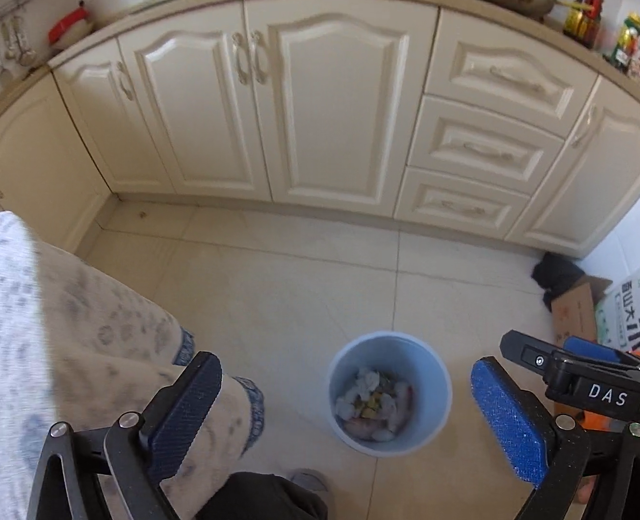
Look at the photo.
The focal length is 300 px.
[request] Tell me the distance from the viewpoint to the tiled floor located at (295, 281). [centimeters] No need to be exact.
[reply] 93 centimeters.
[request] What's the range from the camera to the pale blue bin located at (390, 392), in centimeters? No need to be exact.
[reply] 68 centimeters.
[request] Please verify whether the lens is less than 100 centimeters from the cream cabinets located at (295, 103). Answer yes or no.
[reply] Yes.
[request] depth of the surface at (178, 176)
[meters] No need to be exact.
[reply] 0.92 meters.
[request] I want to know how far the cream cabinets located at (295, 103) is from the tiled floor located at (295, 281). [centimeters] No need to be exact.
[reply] 51 centimeters.
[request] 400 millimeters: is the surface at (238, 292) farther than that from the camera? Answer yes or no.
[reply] Yes.
